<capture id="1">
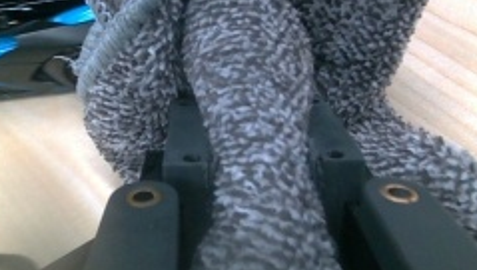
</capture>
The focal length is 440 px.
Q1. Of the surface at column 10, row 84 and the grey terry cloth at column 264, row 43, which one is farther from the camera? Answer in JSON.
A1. {"result": "surface at column 10, row 84"}

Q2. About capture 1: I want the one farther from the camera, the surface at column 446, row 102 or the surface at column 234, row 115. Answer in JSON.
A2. {"result": "surface at column 446, row 102"}

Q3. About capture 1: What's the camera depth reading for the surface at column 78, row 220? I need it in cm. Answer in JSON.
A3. {"result_cm": 13.0}

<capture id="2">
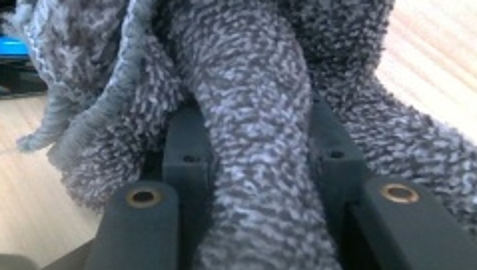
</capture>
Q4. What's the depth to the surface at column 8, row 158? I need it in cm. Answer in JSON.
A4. {"result_cm": 13.2}

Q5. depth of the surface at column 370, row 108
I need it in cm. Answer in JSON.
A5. {"result_cm": 10.1}

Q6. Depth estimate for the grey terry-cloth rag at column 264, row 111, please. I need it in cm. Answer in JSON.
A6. {"result_cm": 7.4}

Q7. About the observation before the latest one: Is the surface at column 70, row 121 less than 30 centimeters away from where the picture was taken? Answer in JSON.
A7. {"result": true}

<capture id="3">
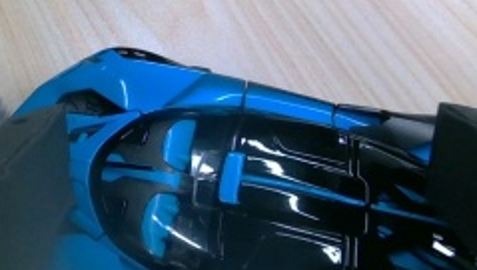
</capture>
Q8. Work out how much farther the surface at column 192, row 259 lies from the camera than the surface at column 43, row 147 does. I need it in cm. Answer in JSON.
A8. {"result_cm": 2.1}

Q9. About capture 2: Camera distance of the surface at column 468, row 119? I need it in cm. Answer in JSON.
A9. {"result_cm": 12.1}

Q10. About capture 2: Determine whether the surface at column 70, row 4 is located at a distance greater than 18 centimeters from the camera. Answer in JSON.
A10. {"result": false}

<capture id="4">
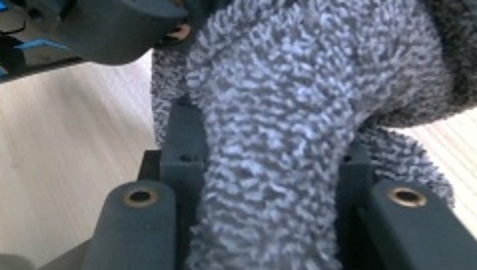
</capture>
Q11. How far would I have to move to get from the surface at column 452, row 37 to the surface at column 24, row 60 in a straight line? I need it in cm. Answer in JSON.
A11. {"result_cm": 11.6}

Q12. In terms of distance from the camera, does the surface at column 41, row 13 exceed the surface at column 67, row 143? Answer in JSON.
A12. {"result": false}

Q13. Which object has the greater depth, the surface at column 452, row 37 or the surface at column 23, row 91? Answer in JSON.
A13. {"result": "surface at column 23, row 91"}

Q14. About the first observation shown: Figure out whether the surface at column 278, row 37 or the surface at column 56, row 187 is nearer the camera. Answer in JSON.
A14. {"result": "surface at column 278, row 37"}

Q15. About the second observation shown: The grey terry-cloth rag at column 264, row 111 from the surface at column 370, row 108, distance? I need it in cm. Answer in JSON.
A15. {"result_cm": 3.7}

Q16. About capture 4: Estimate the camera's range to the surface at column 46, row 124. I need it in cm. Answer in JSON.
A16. {"result_cm": 19.9}

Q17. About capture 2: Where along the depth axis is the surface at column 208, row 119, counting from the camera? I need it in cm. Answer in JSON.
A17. {"result_cm": 7.9}

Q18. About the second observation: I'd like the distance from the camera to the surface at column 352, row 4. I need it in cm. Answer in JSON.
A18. {"result_cm": 8.6}

